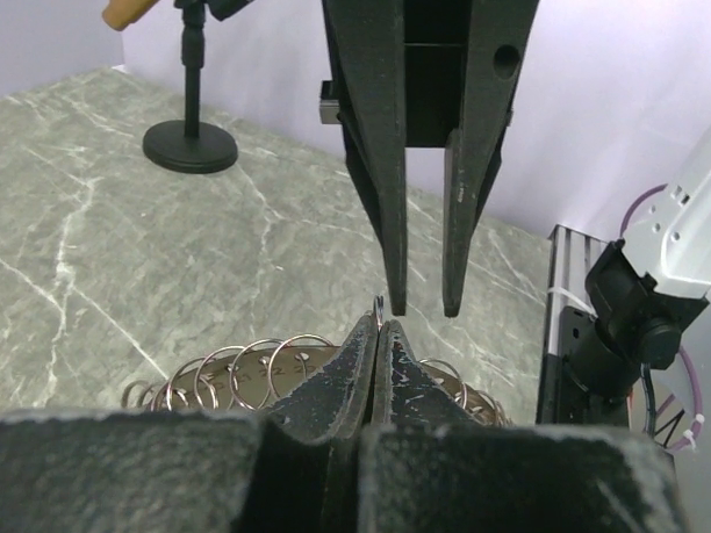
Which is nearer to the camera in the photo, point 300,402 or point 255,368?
point 300,402

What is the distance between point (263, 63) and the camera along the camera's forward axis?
0.733 m

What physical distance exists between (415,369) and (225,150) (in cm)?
59.4

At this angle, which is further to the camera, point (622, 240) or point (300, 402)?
point (622, 240)

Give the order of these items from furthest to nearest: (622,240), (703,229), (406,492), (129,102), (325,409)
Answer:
(129,102), (622,240), (703,229), (325,409), (406,492)

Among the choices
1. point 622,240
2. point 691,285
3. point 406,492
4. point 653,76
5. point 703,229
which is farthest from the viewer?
point 653,76

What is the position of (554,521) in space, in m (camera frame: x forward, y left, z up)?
(0.029, -0.012, -0.015)

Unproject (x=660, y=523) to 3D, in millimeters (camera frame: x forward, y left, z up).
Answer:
(28, -19, -16)

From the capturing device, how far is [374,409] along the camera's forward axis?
8.4 centimetres

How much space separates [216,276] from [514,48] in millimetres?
401

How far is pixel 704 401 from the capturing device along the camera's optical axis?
0.487m

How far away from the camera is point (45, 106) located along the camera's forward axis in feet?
2.166

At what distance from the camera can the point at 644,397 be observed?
18.38 inches

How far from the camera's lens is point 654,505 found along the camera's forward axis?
2.9 cm

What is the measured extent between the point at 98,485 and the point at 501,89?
0.140 meters

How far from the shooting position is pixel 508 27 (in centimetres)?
13.7

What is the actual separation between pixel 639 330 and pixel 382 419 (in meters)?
0.376

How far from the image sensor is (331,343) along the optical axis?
0.457 meters

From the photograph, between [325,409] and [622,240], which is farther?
[622,240]

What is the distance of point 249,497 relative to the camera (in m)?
0.035

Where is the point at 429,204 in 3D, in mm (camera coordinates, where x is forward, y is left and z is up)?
(676, -101, 84)

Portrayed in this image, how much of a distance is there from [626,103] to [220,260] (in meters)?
0.513

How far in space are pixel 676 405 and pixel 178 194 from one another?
0.574 metres
